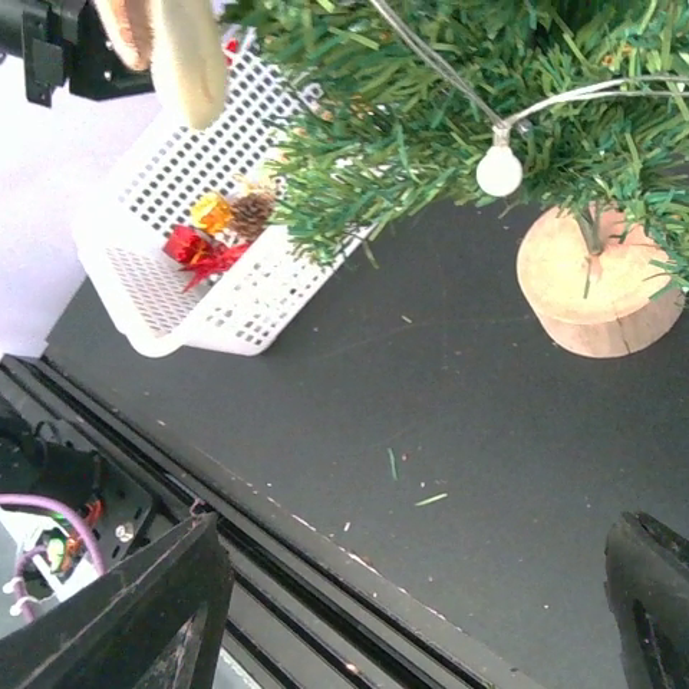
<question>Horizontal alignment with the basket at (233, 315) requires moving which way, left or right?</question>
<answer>left</answer>
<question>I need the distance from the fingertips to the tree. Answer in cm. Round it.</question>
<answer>approx. 17 cm</answer>
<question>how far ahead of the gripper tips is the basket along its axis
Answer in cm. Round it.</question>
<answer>approx. 32 cm</answer>
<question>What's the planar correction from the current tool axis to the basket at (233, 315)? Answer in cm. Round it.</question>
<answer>14 cm to the left, 9 cm down</answer>
